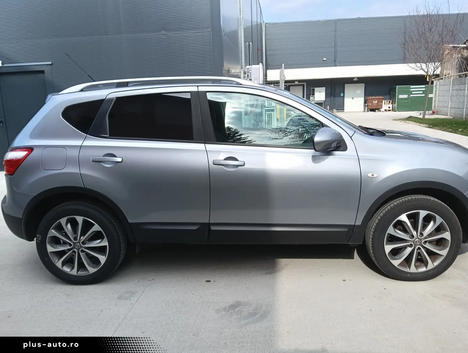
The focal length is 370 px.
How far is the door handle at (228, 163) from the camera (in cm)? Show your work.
Endpoints: (212, 162), (244, 163)
Actual size: about 23.8 cm
Size in pixels = sqrt((244 - 212)^2 + (163 - 162)^2) = 32 px
Distance from the camera = focal length * actual size / size in pixels = 370 * 23.8 / 32 = 275.2 cm
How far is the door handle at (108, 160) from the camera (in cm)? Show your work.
Endpoints: (90, 159), (122, 160)
Actual size: about 23.8 cm
Size in pixels = sqrt((122 - 90)^2 + (160 - 159)^2) = 32 px
Distance from the camera = focal length * actual size / size in pixels = 370 * 23.8 / 32 = 275.2 cm
